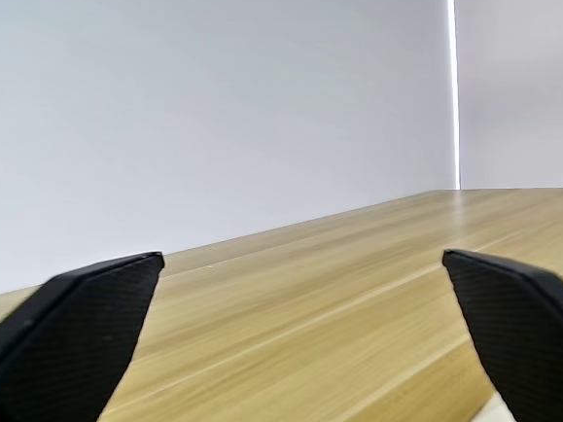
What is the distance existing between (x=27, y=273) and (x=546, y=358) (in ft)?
2.385

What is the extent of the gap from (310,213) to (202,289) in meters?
0.394

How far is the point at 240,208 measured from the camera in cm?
68.6

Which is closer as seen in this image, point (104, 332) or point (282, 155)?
point (104, 332)

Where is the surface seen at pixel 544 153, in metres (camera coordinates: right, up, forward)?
(0.663, 0.146, 0.723)

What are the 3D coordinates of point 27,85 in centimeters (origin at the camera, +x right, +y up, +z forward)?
(-44.0, 21.8, 53.6)

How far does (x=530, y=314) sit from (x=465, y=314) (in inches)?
1.05

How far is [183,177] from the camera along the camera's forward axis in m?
0.634

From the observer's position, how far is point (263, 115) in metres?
0.678

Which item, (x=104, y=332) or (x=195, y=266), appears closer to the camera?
(x=104, y=332)

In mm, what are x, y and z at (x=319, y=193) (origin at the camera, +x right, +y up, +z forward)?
(98, 43, 756)

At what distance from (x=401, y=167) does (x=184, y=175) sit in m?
0.590

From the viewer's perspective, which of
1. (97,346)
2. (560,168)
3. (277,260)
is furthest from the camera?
(560,168)

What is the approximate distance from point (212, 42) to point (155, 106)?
0.177 metres

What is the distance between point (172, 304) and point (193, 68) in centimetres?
47.2

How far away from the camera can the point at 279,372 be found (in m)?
0.228

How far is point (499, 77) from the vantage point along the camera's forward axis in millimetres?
783

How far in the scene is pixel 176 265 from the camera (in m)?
0.556

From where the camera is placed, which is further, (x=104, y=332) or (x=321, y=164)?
(x=321, y=164)

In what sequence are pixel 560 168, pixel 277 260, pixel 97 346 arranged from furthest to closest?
1. pixel 560 168
2. pixel 277 260
3. pixel 97 346

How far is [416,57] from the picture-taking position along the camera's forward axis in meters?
0.817

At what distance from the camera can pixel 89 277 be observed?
0.216 feet

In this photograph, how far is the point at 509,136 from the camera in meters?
0.786
